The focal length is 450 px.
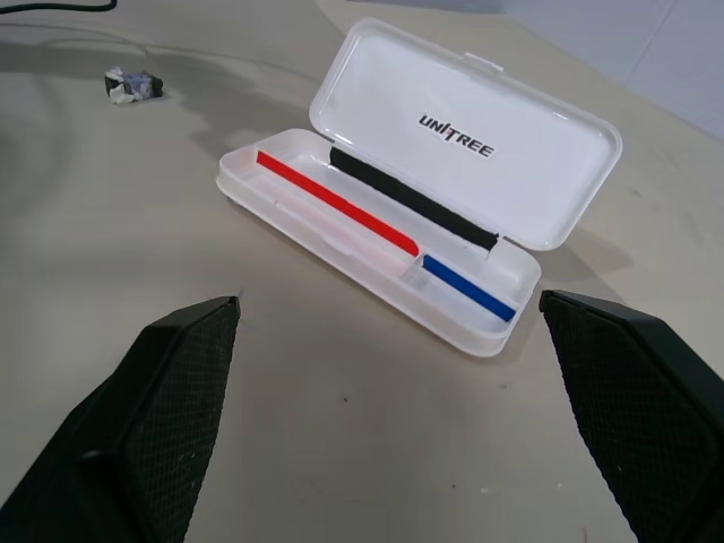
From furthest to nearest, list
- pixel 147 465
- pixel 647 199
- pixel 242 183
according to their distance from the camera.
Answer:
pixel 647 199 → pixel 242 183 → pixel 147 465

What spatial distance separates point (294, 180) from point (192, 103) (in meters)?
0.14

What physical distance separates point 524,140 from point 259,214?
0.17m

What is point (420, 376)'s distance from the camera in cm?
21.7

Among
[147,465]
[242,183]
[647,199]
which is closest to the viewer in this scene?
[147,465]

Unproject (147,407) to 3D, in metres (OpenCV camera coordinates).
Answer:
(-0.029, 0.019, 0.061)

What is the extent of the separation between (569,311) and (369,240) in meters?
0.18

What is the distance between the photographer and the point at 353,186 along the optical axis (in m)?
0.31

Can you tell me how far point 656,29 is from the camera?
0.63 m

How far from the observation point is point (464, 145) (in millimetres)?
281

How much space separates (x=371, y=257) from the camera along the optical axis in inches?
9.94

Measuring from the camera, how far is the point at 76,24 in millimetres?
406

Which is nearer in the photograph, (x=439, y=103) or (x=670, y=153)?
(x=439, y=103)

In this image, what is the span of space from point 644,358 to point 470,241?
0.22m

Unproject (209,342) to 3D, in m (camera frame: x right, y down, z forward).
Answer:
(-0.028, 0.014, 0.085)

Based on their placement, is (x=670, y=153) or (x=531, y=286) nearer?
(x=531, y=286)

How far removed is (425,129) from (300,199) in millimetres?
93

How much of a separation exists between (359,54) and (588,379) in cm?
27.2

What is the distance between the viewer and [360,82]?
29.8 cm

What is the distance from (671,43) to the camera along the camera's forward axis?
617 mm

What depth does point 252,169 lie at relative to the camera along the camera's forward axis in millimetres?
287

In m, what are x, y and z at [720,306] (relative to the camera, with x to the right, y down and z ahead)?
(0.254, 0.025, 0.307)

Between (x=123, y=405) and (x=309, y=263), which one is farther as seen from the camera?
(x=309, y=263)
